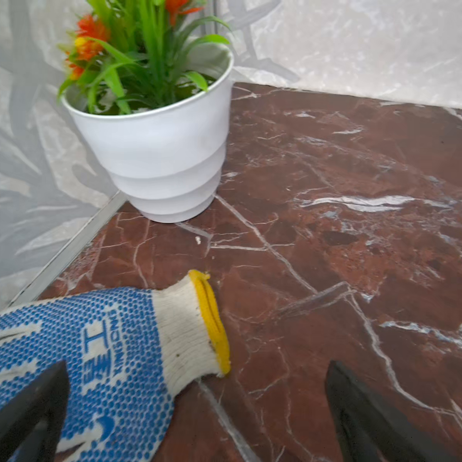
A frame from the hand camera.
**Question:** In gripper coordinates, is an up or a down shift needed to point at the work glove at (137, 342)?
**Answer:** Down.

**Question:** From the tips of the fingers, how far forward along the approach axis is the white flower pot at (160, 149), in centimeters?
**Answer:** 11.8 centimeters.

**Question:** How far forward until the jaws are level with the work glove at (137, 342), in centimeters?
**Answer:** 7.0 centimeters.

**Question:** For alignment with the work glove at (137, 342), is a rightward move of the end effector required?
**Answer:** No.

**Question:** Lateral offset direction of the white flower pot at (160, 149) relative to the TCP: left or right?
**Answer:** Left.

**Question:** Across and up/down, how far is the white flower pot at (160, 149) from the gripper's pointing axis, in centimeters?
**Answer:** 2.2 centimeters left, 5.4 centimeters up.

